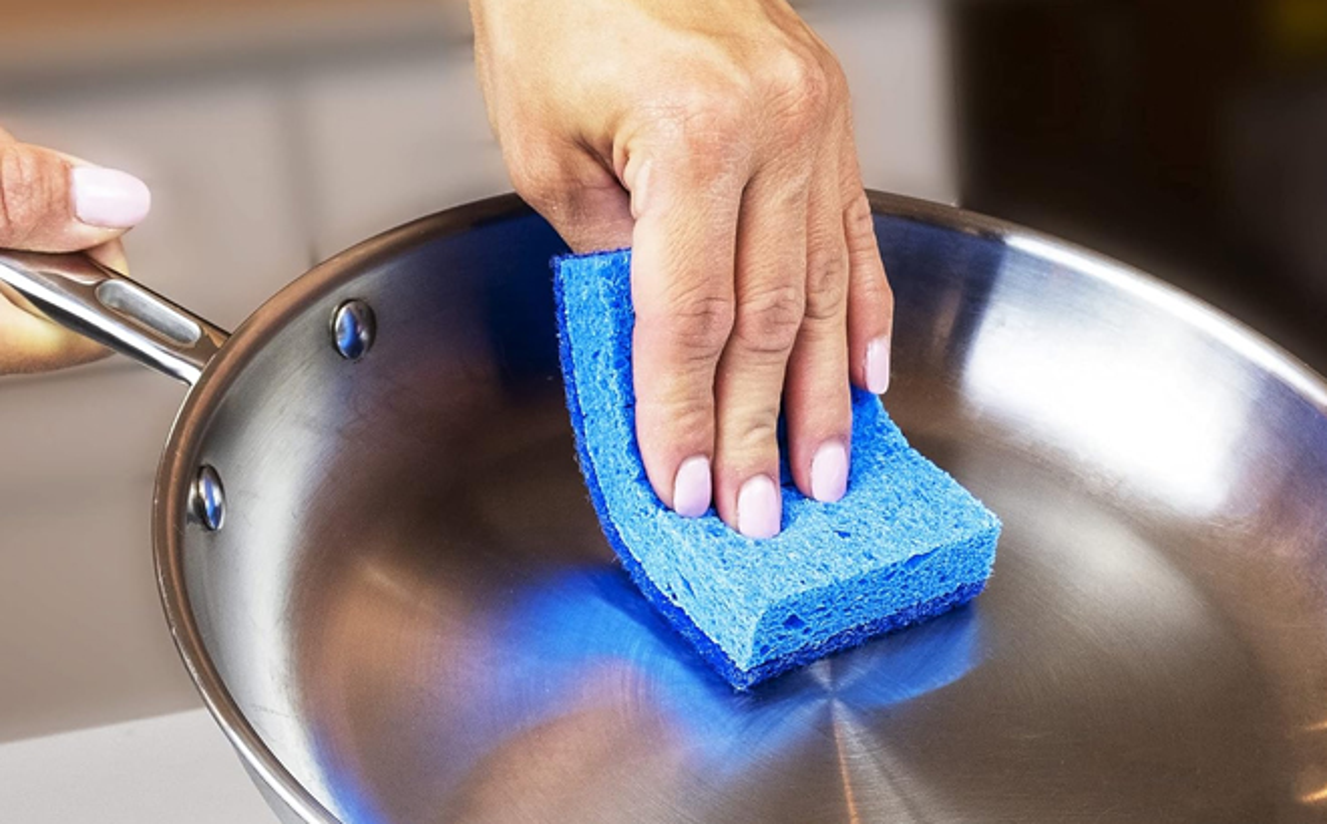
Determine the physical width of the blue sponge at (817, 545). About 6.8 cm.
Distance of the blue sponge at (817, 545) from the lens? About 51.9 cm.
